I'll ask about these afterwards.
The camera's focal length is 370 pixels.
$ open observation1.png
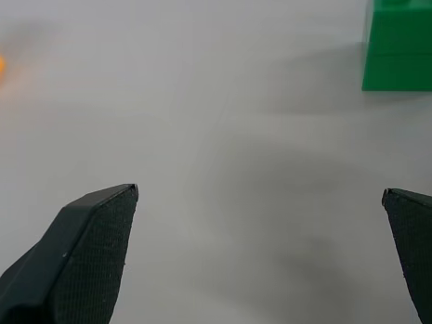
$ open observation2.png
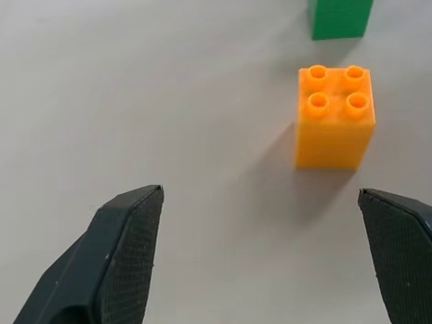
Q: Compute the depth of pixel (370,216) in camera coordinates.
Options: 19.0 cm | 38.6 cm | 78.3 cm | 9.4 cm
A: 9.4 cm
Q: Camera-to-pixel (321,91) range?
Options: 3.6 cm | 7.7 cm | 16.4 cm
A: 16.4 cm
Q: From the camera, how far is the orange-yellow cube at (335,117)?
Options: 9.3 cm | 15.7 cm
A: 15.7 cm
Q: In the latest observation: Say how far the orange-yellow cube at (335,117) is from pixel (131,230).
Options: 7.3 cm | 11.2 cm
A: 11.2 cm
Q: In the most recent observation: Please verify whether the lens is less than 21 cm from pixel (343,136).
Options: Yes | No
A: Yes
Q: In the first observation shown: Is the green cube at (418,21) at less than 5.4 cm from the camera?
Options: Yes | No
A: No
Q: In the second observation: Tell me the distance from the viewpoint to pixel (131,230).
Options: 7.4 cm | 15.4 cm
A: 7.4 cm
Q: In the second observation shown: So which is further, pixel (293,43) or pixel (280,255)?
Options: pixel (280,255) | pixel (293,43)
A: pixel (293,43)
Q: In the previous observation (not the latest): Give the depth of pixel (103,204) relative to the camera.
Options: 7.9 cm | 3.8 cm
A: 7.9 cm
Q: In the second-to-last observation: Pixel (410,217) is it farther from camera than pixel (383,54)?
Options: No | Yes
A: No
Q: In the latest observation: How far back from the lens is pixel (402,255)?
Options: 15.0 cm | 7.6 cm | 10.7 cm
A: 7.6 cm
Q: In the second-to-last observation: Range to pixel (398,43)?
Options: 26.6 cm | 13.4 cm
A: 13.4 cm
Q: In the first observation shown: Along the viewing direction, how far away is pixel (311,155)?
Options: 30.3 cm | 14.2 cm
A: 14.2 cm
